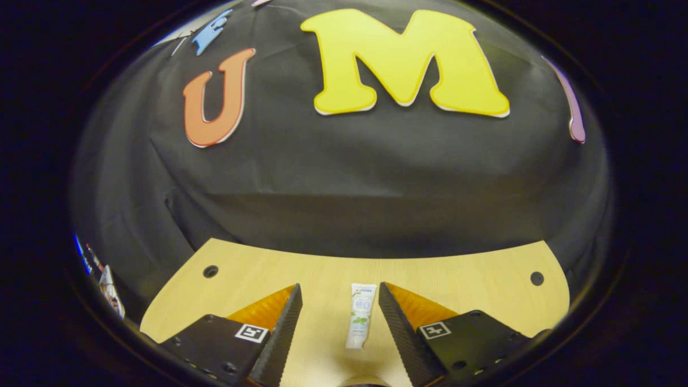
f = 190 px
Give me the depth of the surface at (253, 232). approx. 495 millimetres
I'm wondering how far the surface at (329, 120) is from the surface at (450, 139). approx. 229 millimetres
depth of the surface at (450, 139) approx. 280 millimetres
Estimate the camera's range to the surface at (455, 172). approx. 311 millimetres
